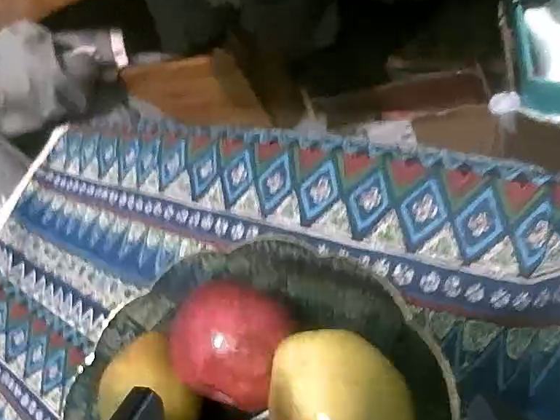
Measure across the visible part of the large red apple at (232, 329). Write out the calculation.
Physical size: about 6.1 cm
Edges: (207, 397), (248, 287)
Apparent size = sqrt((248 - 207)^2 + (397 - 287)^2) = 117 px
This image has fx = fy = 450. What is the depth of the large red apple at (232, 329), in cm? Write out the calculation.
Depth = focal length * physical size / apparent size = 450 * 6.1 / 117 = 23.5 cm
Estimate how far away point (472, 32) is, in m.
0.510
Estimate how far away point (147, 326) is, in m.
0.265
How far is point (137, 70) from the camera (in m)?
0.797
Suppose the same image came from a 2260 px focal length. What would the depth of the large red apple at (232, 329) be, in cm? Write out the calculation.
Depth = focal length * physical size / apparent size = 2260 * 6.1 / 117 = 117.8 cm
